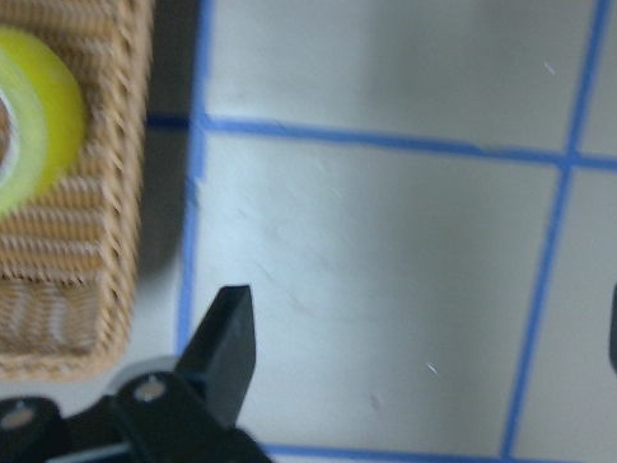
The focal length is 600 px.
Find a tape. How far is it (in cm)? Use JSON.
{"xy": [37, 88], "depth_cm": 31.8}
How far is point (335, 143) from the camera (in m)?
0.381
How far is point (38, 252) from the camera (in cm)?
37.0
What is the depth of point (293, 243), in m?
0.395
